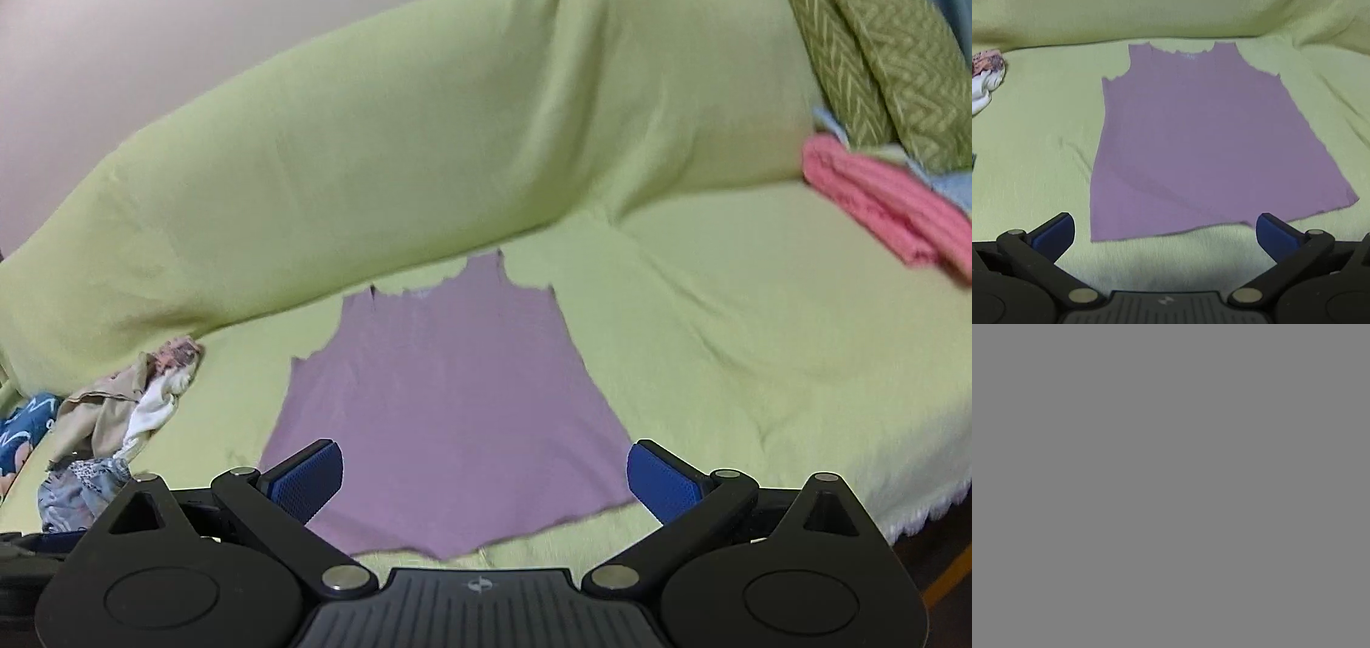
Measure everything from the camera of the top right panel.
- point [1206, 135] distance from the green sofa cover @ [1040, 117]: 28 centimeters
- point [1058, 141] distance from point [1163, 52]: 33 centimeters
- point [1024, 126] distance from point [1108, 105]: 15 centimeters
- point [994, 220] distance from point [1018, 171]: 8 centimeters
